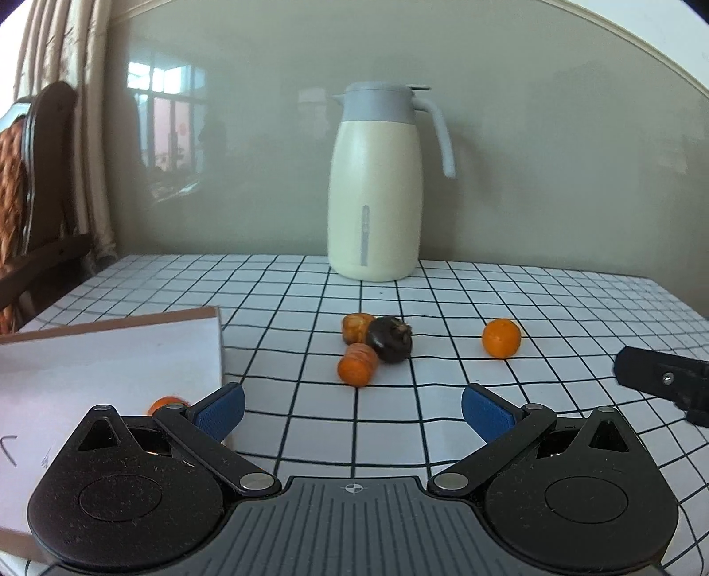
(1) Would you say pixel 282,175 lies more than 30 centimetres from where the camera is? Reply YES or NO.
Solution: YES
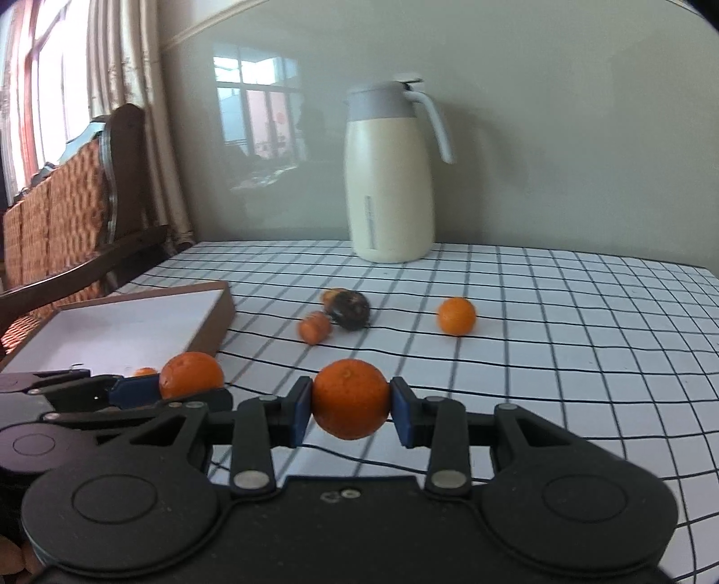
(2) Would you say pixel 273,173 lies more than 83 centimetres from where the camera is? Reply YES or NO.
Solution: NO
